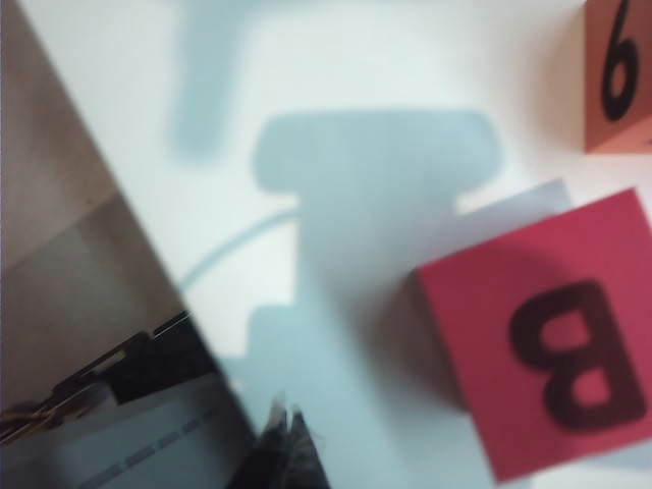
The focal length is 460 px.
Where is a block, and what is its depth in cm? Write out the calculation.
Pixel: (542, 308)
Endpoints: (524, 228), (604, 450)
Apparent span = sqrt((604 - 524)^2 + (450 - 228)^2) = 236 px
Physical span ≈ 4.8 cm
Depth = focal length * physical span / apparent span = 460 * 4.8 / 236 = 9.4 cm
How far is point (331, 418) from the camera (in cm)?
15.8
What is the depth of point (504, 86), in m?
0.155
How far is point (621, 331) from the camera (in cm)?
9.6
